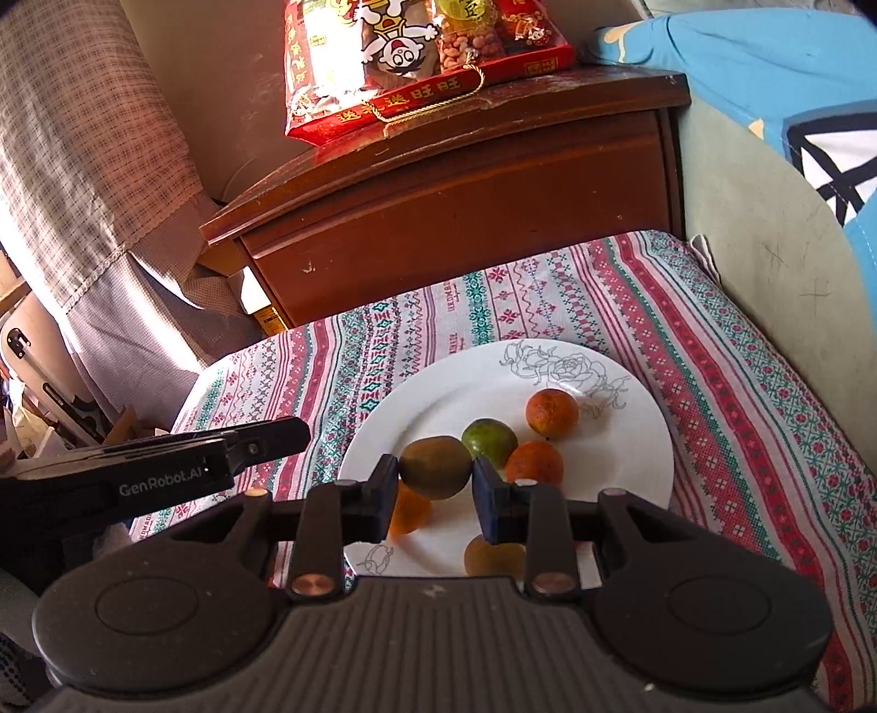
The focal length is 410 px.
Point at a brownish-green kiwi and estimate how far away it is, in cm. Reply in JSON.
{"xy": [436, 467], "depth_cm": 13.4}
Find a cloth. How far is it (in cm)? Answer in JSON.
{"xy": [740, 412], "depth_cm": 19.3}
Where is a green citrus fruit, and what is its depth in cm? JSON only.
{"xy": [489, 443], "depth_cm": 22.6}
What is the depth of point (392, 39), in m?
0.385
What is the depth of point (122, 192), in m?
0.435
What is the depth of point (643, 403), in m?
0.222
